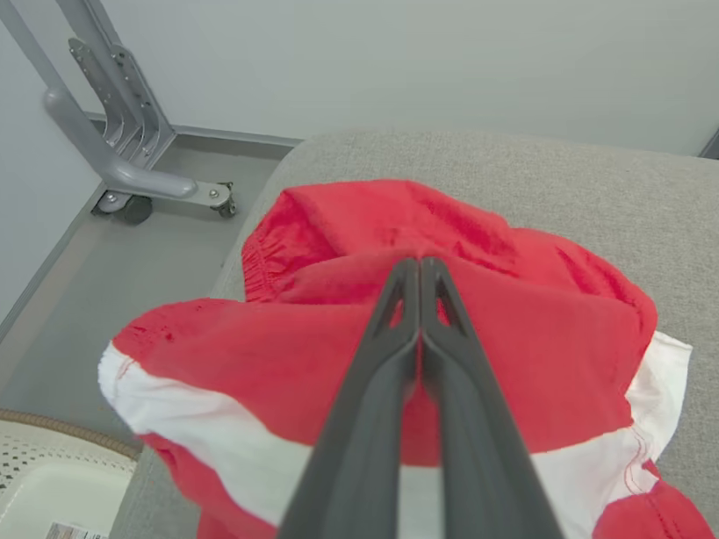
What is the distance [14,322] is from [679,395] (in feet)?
2.608

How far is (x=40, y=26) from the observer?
61.5cm

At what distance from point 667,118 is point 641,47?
13.6 centimetres

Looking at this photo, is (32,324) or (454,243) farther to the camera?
(32,324)

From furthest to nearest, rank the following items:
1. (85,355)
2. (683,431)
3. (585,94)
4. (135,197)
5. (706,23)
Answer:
(135,197)
(85,355)
(585,94)
(706,23)
(683,431)

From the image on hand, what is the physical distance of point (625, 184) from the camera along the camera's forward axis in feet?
1.095

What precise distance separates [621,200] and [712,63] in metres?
0.399

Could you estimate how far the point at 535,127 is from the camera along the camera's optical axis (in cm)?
66.4

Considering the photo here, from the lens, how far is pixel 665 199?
0.320m

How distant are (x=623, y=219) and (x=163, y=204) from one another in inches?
30.12

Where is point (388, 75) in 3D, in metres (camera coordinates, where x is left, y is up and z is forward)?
(-0.045, 0.300, 0.652)

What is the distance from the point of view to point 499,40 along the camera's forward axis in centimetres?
56.4

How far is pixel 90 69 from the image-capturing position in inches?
29.24

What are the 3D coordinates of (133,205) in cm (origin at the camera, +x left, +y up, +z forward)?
(39.0, 11.1, 78.0)

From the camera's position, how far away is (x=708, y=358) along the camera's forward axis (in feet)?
0.806

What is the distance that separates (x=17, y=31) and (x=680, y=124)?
0.940m

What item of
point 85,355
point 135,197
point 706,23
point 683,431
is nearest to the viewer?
point 683,431

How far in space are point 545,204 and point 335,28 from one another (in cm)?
44.7

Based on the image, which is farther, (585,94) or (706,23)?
(585,94)

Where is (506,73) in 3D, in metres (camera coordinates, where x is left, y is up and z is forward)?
(-0.216, 0.289, 0.601)

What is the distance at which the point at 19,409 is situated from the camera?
64.0 centimetres

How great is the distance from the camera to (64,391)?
65.6 cm

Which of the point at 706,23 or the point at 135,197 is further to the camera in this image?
the point at 135,197
